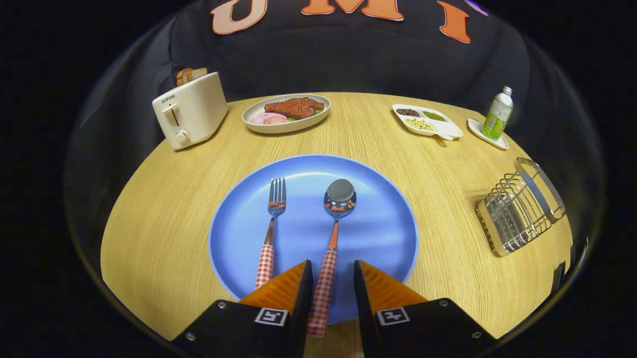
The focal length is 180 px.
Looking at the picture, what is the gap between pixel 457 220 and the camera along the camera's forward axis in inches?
7.03

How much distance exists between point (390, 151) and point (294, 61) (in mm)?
550

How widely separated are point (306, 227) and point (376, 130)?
261mm

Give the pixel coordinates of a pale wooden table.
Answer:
(165, 227)

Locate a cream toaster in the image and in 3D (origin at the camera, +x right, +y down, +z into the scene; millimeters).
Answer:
(190, 114), at (-265, -156, 288)

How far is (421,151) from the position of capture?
284mm

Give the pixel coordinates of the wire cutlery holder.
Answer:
(518, 207)

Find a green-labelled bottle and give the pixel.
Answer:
(499, 114)

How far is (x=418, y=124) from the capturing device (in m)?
0.336

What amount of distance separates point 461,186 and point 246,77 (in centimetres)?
80.2

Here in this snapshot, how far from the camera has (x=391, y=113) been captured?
40.8 centimetres

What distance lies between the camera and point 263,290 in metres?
0.090

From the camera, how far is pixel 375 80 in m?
0.563

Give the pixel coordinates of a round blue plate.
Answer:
(385, 233)

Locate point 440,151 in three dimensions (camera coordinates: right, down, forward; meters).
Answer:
(0.224, -0.062, 0.284)

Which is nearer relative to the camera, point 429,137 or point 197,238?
point 197,238

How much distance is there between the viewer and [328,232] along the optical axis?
180mm

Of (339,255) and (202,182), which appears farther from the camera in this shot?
(202,182)

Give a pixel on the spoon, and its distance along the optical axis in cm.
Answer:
(331, 244), 16.0 cm

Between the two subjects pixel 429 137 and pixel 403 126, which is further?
pixel 403 126

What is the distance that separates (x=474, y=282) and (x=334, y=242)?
17.5 cm

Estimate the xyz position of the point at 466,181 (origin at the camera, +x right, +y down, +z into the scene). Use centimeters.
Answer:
(23.6, 0.1, 22.6)

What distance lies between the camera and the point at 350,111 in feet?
1.356
